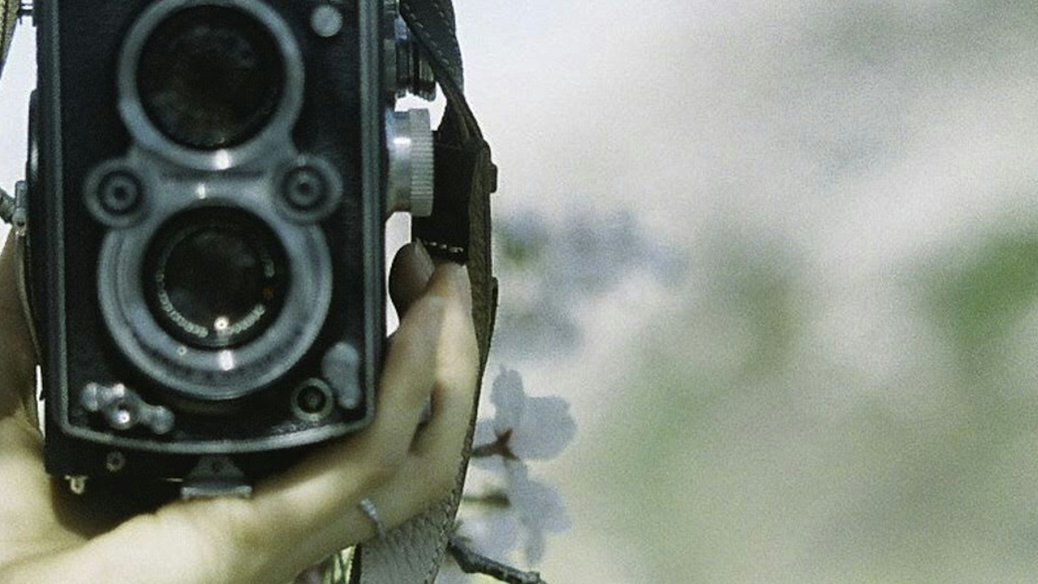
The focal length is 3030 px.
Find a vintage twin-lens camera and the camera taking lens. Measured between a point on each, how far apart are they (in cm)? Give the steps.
Vintage twin-lens camera: at (215, 152), depth ≈ 66.3 cm
Camera taking lens: at (215, 276), depth ≈ 67.1 cm
Offset across the image ≈ 2.7 cm
Depth offset = 67.1 - 66.3 = 0.8 cm
Total distance = √(offset across the image² + depth offset²) = √(2.7² + 0.8²) = 2.8 cm
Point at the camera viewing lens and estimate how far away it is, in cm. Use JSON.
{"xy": [211, 76], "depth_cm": 66.7}
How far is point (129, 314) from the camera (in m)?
0.659
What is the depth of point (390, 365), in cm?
65.6
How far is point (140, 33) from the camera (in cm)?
65.8
